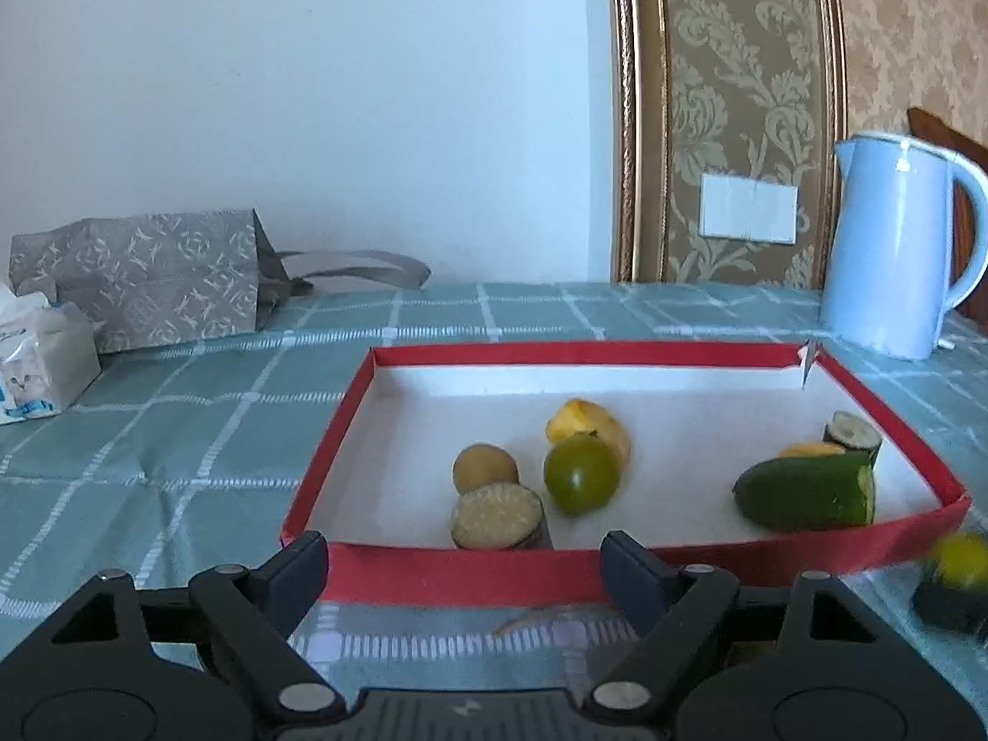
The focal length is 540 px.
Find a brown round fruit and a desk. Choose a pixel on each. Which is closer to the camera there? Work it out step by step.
Brown round fruit: at (486, 465), depth: about 23.7 cm
Desk: at (113, 451), depth: about 29.7 cm
Depths: 23.7 < 29.7
Closer to the camera: brown round fruit
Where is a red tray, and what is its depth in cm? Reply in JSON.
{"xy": [443, 576], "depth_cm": 18.3}
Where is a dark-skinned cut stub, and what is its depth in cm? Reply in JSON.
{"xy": [498, 519], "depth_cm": 19.1}
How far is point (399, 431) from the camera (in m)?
0.31
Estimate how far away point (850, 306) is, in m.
0.46
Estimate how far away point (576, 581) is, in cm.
18.1
